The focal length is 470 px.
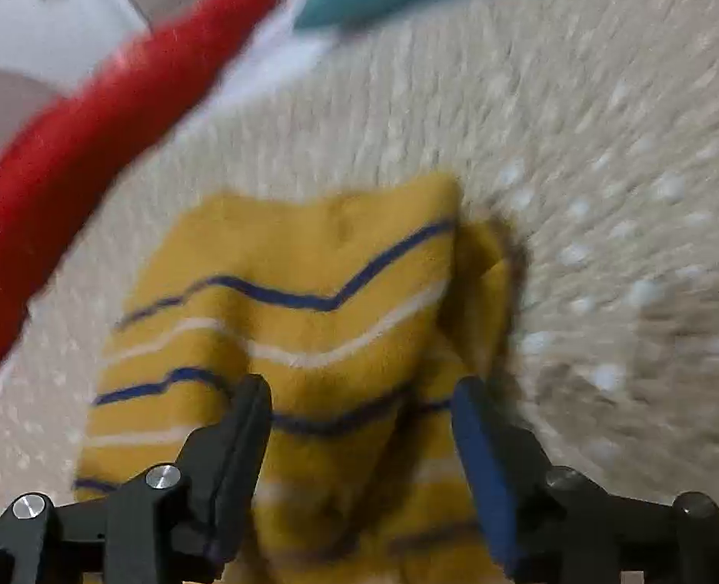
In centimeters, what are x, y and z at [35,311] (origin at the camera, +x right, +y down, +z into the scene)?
(-37.9, 2.9, 46.0)

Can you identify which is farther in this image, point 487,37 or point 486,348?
point 487,37

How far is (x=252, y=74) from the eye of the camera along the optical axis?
66.2 cm

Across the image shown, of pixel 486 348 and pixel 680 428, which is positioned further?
pixel 486 348

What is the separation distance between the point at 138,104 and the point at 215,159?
391 mm

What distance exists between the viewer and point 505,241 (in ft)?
0.617

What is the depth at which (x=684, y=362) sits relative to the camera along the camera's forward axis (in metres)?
0.119

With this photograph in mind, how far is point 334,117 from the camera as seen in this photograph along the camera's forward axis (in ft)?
1.140

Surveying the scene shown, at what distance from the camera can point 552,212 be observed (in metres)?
0.184

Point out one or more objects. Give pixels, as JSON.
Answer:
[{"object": "garment", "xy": [307, 318]}]

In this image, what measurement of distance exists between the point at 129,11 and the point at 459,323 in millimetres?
2431

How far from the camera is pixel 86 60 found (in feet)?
5.343

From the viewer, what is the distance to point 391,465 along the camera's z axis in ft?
0.433

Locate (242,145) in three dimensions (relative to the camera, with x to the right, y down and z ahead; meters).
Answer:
(-0.109, -0.135, 0.413)

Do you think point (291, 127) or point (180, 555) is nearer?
point (180, 555)

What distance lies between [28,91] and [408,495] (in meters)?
1.939

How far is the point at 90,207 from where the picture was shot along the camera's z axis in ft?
2.057

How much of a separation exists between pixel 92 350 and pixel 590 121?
376 millimetres
